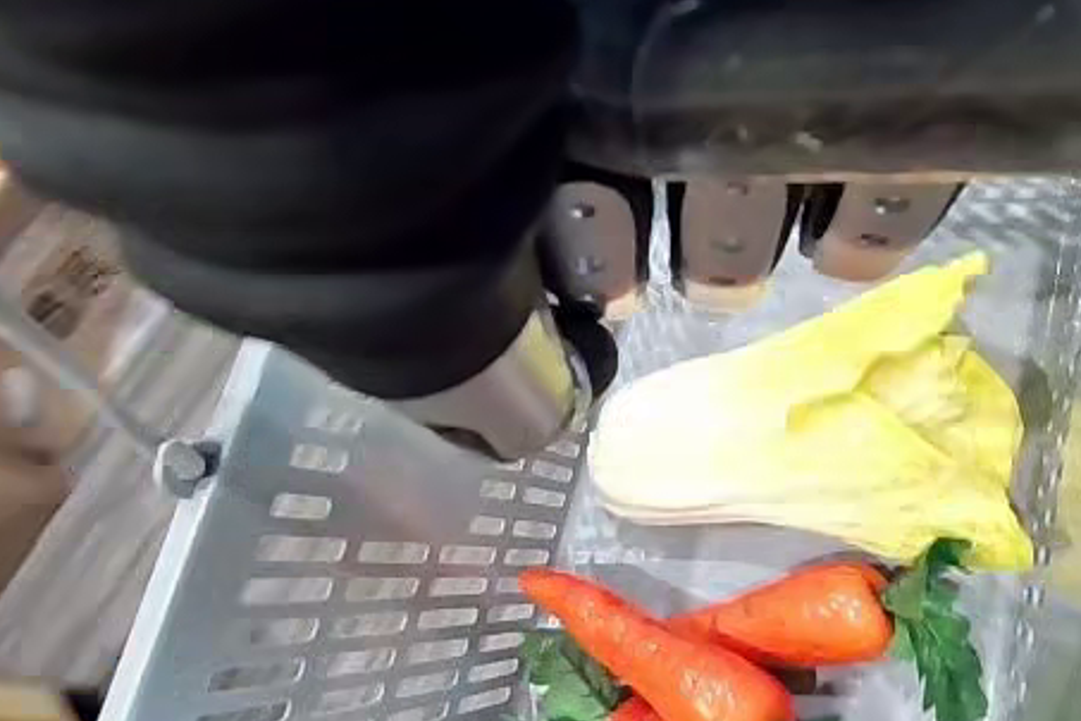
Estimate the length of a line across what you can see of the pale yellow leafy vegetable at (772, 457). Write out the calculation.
Physical size ≈ 19.0 cm
Edge pixels: (603, 493), (1016, 406)
Size in pixels = √((1016 - 603)² + (493 - 406)²) = 422 px
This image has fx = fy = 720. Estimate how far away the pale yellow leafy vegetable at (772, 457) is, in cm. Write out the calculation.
Depth = focal length · physical size / size in pixels = 720 · 19.0 / 422 = 32.4 cm
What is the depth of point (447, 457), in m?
0.314
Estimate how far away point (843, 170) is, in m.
0.064
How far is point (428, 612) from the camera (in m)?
0.319
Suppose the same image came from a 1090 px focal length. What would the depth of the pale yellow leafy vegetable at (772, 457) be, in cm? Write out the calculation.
Depth = focal length · physical size / size in pixels = 1090 · 19.0 / 422 = 49.1 cm
